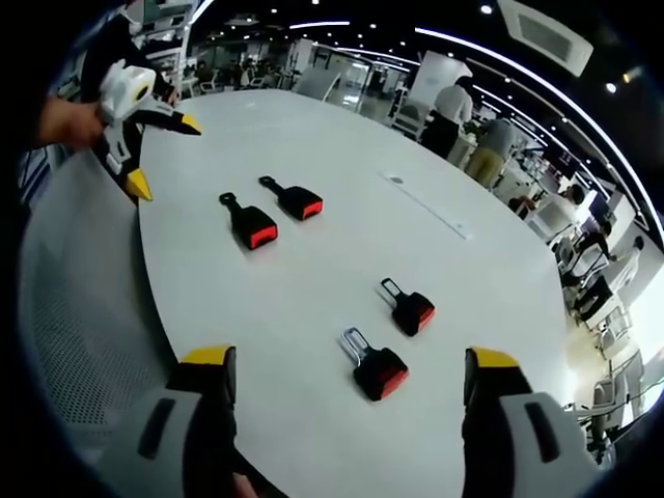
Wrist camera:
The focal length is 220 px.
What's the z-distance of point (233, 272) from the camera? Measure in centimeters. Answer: 26.9 centimeters.
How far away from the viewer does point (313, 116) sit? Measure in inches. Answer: 35.4 inches.
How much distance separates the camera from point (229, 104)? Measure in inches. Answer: 35.9 inches.
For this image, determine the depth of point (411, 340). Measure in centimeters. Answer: 26.3 centimeters.
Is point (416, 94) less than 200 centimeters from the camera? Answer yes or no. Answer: No.
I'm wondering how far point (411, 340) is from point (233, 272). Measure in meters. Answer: 0.253 meters.
